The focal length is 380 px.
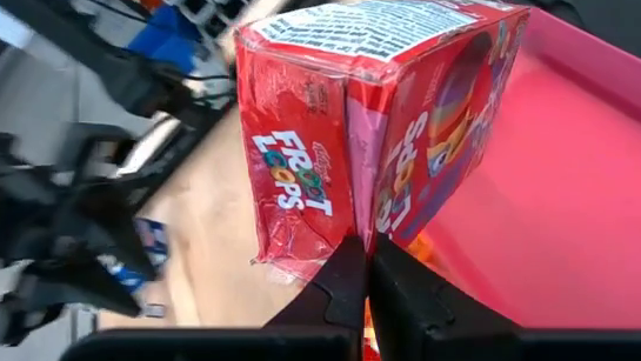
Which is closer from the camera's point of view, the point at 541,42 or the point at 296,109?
the point at 296,109

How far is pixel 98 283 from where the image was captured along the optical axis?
0.288 meters

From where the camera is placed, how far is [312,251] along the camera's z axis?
4.80 inches

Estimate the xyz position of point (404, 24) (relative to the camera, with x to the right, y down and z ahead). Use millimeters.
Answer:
(25, -46, 112)

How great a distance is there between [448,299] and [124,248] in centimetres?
26.3

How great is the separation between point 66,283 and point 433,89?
29.2 cm

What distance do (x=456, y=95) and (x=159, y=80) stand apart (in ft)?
1.701

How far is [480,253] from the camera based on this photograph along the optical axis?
1.050ft

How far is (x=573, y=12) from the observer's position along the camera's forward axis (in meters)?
0.344

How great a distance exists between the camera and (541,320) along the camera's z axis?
276 millimetres

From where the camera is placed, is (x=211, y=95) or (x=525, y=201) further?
(x=211, y=95)

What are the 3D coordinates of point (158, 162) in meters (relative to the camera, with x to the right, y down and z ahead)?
(-0.280, -0.030, 0.658)

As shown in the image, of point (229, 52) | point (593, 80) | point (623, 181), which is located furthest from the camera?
point (229, 52)

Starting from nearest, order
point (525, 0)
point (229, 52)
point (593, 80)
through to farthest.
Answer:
1. point (593, 80)
2. point (525, 0)
3. point (229, 52)

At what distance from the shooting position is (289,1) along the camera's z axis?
0.609 metres

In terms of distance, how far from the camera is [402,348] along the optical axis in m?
0.070

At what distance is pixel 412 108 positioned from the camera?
98mm

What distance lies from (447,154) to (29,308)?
0.994 feet

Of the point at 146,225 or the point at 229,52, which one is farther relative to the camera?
the point at 229,52

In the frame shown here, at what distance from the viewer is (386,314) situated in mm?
80

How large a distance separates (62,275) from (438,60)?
304 millimetres

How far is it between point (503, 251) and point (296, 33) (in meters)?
0.276

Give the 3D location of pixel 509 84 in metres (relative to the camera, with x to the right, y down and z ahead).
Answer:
(0.180, -0.092, 0.358)
